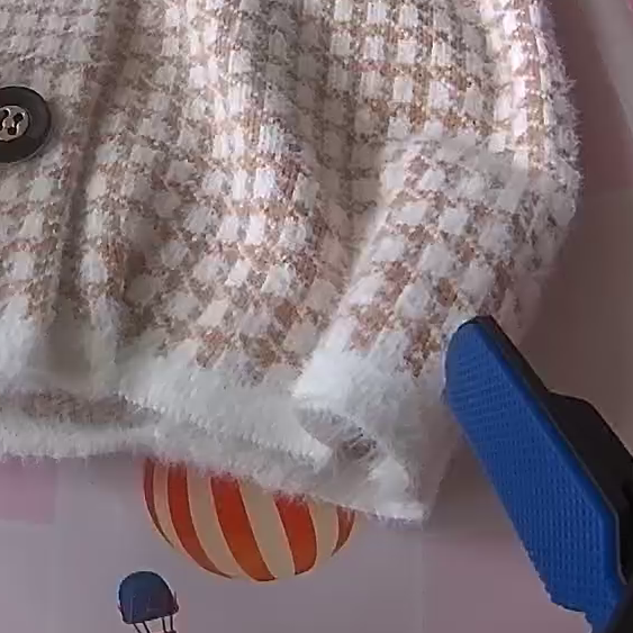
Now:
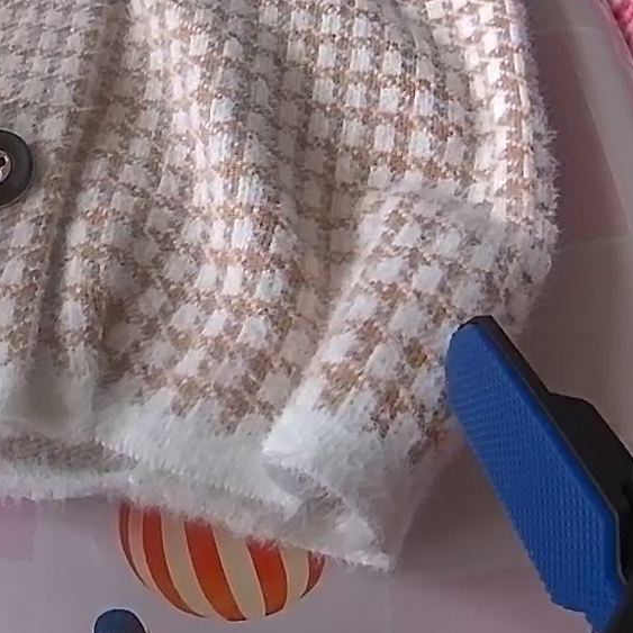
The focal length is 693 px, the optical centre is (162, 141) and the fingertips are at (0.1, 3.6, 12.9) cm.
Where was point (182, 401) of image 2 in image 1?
[207, 352]
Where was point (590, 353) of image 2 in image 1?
[615, 302]
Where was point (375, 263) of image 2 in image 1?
[399, 207]
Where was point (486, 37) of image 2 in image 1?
out of view
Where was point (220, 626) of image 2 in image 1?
[249, 587]
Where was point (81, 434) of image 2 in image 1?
[104, 388]
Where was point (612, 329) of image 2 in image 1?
out of view
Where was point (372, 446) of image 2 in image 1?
[406, 386]
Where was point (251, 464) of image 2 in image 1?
[279, 414]
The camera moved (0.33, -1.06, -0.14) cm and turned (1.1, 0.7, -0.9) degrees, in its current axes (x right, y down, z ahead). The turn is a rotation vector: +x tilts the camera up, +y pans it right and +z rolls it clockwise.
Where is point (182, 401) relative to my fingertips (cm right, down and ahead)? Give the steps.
Same point in image 1: (207, 352)
Lens distortion: too large to triangulate
Depth ≈ 16.8 cm
Right of the camera ≈ 0.5 cm
Down from the camera ≈ 6.7 cm
From the fingertips = (right, down, depth) − fingertips = (0.5, 6.7, 16.8) − (0.1, 3.6, 12.9) = (0.4, 3.1, 3.9) cm
Between the fingers? no
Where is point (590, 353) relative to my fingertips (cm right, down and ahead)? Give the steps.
Same point in image 1: (615, 302)
Lens distortion: too large to triangulate
Depth ≈ 17.9 cm
Right of the camera ≈ 13.4 cm
Down from the camera ≈ 6.6 cm
From the fingertips = (right, down, depth) − fingertips = (13.4, 6.6, 17.9) − (0.1, 3.6, 12.9) = (13.3, 3.0, 5.0) cm
Between the fingers? no
